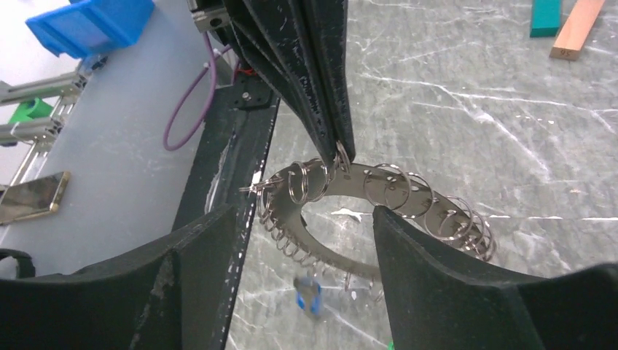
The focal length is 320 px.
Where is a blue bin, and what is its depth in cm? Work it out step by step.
Pixel: (88, 25)
Endpoints: (30, 29), (143, 29)
Apparent size = 143 − 30 = 113 px
True size ≈ 22.9 cm
Depth = focal length × true size ÷ apparent size = 320 × 22.9 ÷ 113 = 64.8 cm
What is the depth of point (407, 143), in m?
0.362
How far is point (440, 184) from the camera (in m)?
0.328
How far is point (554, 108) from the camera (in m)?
0.322
